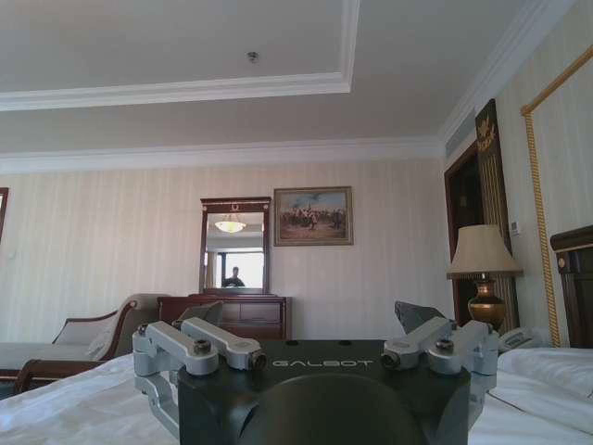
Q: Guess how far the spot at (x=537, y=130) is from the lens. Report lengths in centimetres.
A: Looks like 200 cm.
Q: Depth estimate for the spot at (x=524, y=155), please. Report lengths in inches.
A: Roughly 84 in.
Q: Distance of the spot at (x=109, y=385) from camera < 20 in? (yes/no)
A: no
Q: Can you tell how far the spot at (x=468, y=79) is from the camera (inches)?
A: 107 in, roughly.
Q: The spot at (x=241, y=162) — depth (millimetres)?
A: I'd say 3887 mm.
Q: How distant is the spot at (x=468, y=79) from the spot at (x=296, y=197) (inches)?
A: Roughly 72 in in a straight line.
